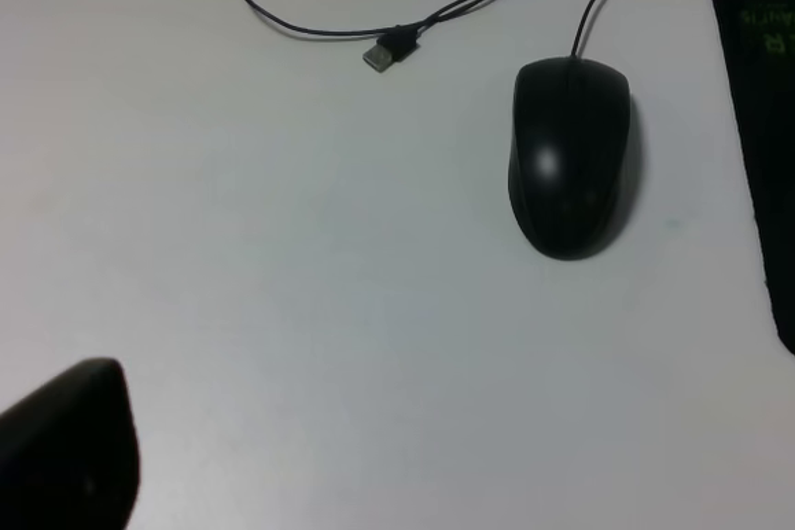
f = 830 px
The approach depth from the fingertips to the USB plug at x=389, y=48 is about 0.354m.
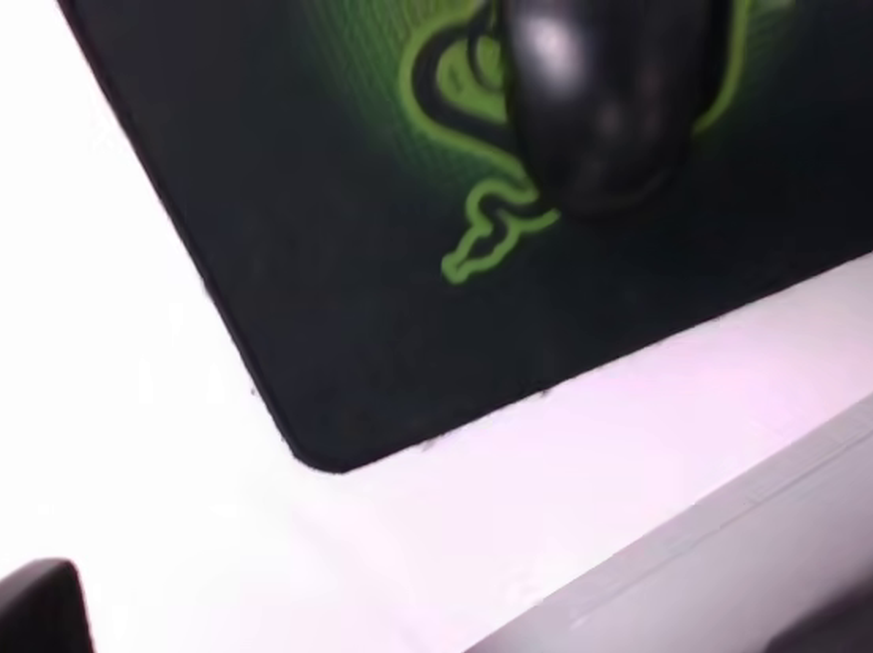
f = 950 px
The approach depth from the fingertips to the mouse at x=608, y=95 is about 0.166m.
